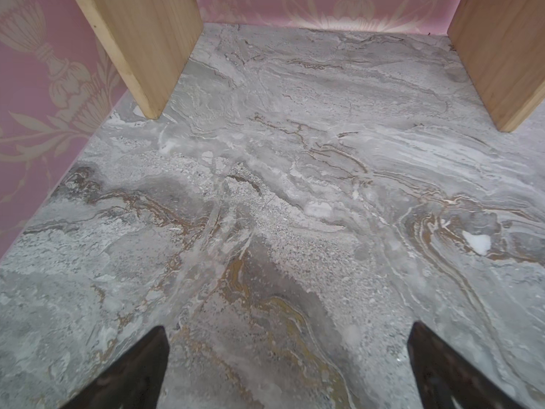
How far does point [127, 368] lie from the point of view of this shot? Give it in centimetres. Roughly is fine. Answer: roughly 8 cm
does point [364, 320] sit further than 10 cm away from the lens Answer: yes
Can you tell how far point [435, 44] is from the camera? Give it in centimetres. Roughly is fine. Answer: roughly 32 cm
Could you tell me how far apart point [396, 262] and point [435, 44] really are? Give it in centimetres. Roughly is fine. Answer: roughly 32 cm
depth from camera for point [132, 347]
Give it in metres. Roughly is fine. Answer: roughly 0.08 m
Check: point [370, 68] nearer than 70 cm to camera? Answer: yes
